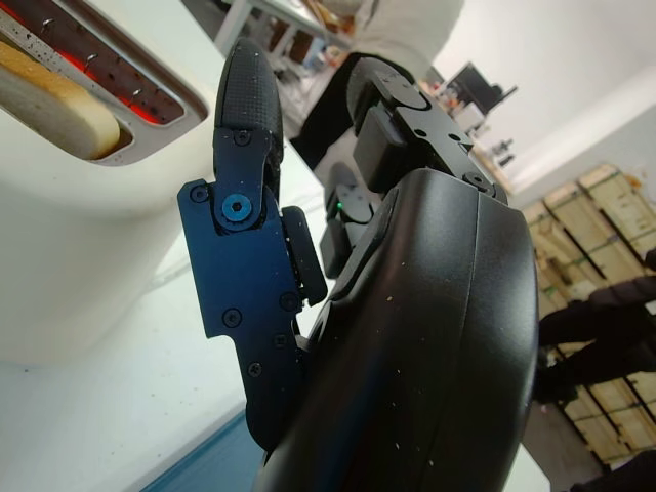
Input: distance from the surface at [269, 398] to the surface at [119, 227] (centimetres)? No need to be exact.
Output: Around 8 centimetres
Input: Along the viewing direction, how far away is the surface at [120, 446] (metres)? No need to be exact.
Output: Around 0.18 metres
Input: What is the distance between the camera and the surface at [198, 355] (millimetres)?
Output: Around 238 millimetres
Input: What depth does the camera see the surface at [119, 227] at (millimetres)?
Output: Around 103 millimetres
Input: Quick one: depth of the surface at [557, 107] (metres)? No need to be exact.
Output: Around 2.69 metres
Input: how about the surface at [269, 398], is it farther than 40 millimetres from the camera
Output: Yes
